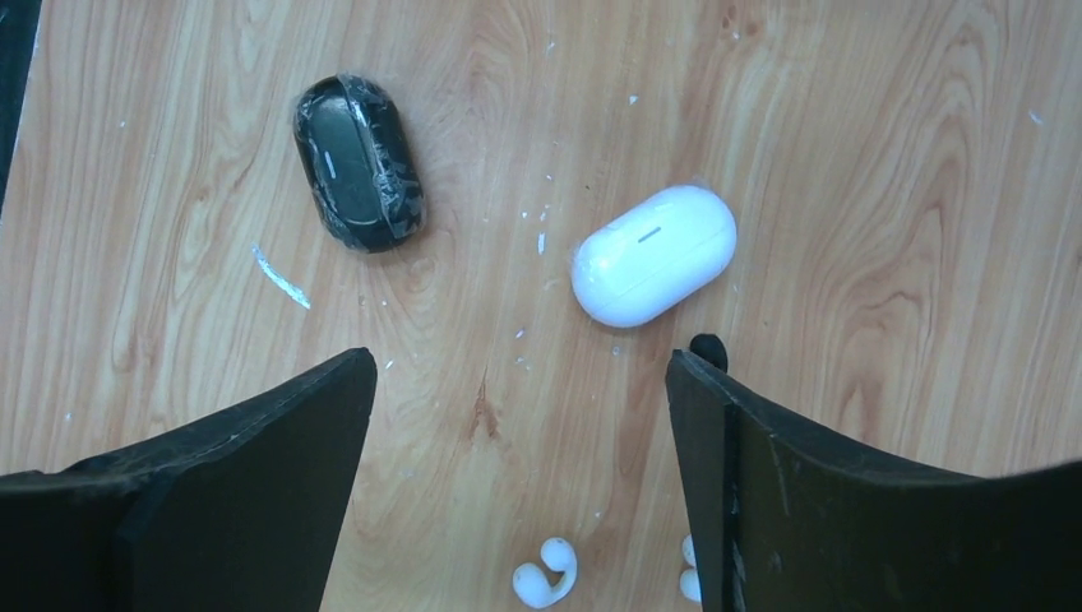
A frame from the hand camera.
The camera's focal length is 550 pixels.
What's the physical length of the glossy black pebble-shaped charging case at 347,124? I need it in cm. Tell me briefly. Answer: Roughly 6.6 cm at its longest.
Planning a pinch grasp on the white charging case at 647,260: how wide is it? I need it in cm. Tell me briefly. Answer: Roughly 3.9 cm.
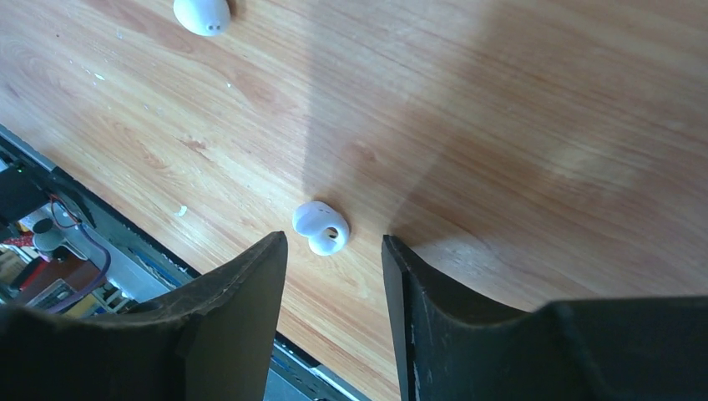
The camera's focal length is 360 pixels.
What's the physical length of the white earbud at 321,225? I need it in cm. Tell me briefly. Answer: Roughly 2.6 cm at its longest.
